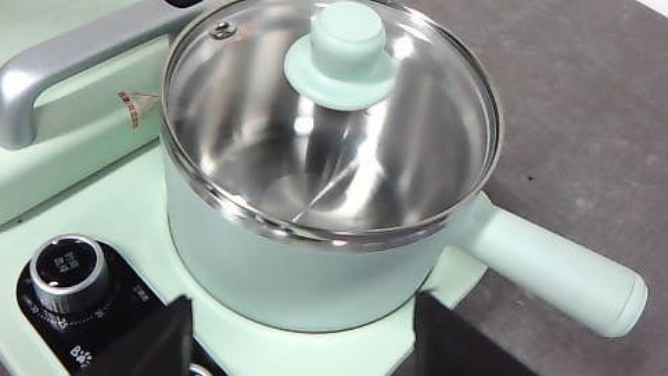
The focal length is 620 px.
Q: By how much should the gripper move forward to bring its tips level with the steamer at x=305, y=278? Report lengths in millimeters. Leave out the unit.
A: 126
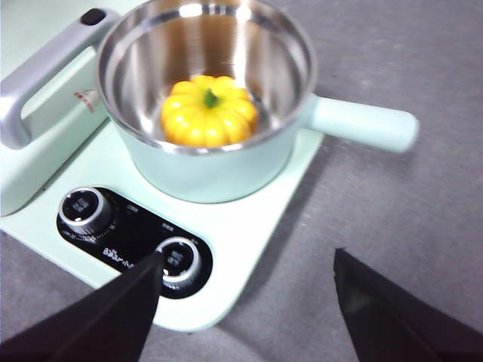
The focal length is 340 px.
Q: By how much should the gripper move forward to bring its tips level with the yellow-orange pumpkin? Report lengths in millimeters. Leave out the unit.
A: 165
